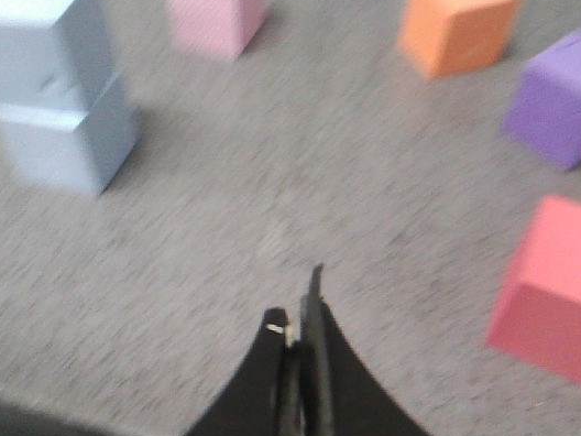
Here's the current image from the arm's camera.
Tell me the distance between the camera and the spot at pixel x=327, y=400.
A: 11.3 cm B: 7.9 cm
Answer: B
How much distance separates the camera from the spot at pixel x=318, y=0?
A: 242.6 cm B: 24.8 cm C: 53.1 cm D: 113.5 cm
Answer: C
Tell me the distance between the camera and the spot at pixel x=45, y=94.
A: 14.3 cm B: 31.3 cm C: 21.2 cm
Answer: B
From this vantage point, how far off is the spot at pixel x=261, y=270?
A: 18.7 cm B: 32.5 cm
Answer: B
